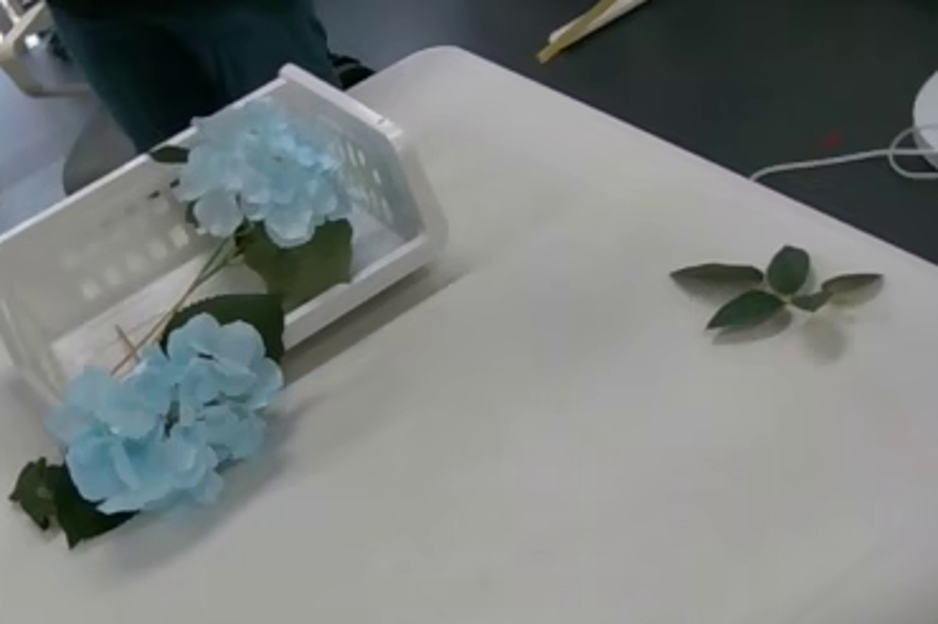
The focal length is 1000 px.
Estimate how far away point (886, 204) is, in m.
1.91
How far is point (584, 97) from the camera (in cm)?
254.6
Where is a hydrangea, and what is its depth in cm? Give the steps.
Pixel: (249, 161)
Edges: (193, 212), (327, 145)
Size in the image = sqrt((327 - 193)**2 + (212 - 145)**2) = 150 px
Physical size ~ 12.0 cm
Depth = focal length * physical size / size in the image = 1000 * 12.0 / 150 = 80.0 cm
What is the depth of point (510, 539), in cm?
63.3
